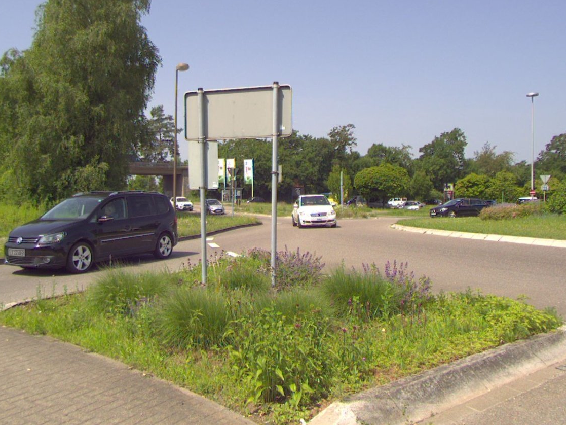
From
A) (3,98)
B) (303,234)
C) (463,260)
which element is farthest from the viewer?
(3,98)

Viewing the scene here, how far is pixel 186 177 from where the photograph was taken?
7902mm

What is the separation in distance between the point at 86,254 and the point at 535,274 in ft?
27.5

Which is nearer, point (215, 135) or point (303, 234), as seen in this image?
point (215, 135)

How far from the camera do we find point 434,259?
421 inches

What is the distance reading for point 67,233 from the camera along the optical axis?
386 inches

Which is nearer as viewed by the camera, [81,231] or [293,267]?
[293,267]

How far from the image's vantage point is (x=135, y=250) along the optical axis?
11.2 m

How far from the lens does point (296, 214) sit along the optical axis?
78.7 ft

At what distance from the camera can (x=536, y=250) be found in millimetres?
11765

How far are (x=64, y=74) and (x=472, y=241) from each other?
2638 cm

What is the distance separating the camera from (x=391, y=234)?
1624cm

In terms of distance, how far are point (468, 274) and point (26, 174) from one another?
89.3ft

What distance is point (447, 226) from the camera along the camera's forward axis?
17172 millimetres

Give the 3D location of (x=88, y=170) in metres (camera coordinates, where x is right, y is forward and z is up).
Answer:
(-12.07, 29.81, 2.49)

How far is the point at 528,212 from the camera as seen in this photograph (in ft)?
66.0

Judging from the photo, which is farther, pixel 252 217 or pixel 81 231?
pixel 252 217

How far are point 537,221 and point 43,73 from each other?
89.3 feet

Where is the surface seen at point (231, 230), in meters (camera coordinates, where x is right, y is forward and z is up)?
(-2.16, 20.41, -0.71)

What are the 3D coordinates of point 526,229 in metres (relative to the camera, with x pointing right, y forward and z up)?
(6.62, 14.57, -0.44)

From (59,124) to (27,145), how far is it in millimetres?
3100

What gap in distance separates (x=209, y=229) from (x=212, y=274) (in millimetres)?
12584

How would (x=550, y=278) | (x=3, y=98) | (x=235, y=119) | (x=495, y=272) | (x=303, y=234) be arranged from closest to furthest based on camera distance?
(x=235, y=119) → (x=550, y=278) → (x=495, y=272) → (x=303, y=234) → (x=3, y=98)
